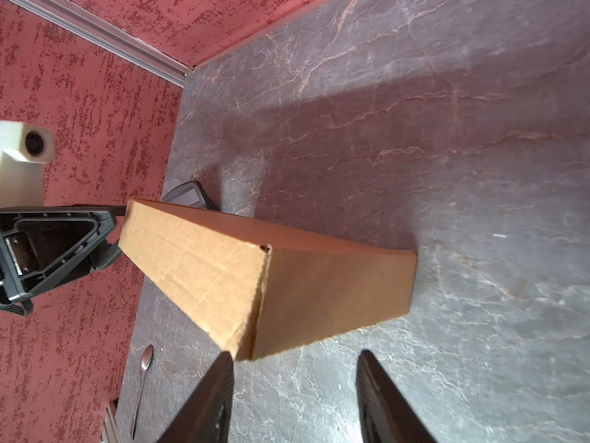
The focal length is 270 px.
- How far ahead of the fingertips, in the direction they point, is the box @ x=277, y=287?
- Approx. 1.7 cm
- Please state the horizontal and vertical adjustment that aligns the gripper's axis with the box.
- Left 0.4 cm; up 1.9 cm
